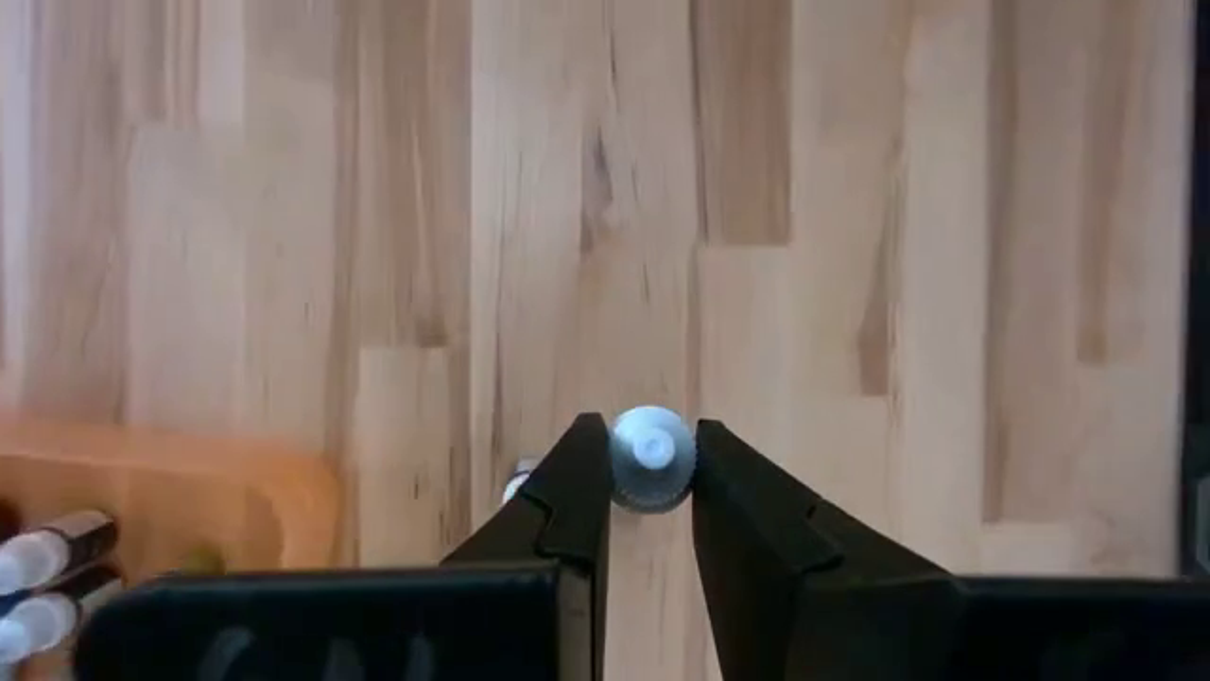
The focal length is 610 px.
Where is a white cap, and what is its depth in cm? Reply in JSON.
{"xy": [34, 549], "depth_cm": 20.0}
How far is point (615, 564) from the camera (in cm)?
25.5
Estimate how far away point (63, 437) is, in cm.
23.2
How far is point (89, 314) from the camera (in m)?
0.233
